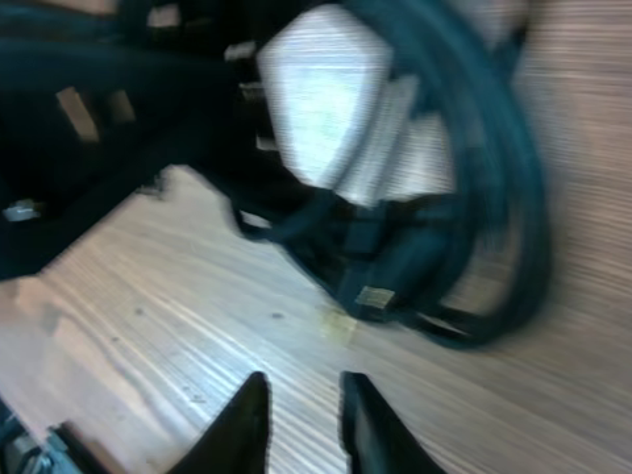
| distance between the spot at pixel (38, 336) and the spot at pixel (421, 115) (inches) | 22.5 |
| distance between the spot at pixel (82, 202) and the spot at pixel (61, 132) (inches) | 0.8 |
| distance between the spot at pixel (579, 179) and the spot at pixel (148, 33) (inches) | 9.2 |
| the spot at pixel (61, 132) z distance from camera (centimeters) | 10.2 |
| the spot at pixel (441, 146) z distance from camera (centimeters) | 28.4 |
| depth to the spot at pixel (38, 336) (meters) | 0.571 |
